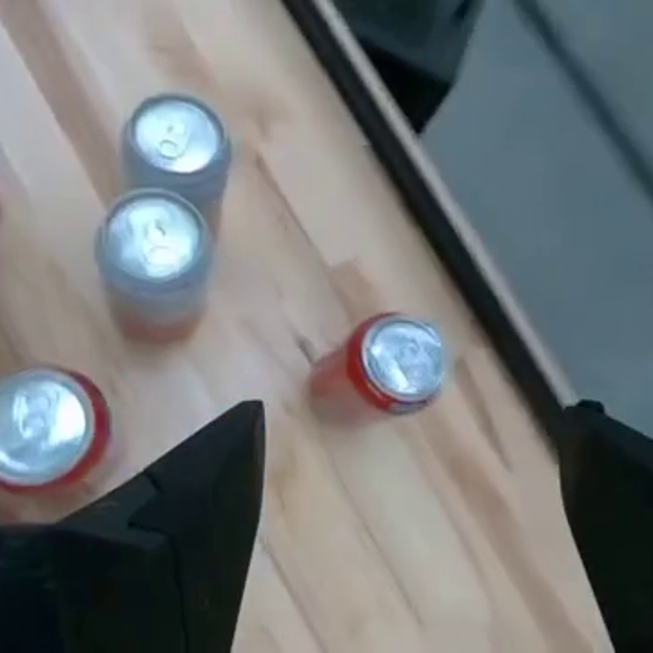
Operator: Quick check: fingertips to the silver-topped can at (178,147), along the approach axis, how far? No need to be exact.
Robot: 26 cm
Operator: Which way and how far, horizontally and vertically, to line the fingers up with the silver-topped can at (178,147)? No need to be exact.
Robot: left 12 cm, up 3 cm
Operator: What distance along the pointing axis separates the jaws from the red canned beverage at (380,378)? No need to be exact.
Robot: 22 cm
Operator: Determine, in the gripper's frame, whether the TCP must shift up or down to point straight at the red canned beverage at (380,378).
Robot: down
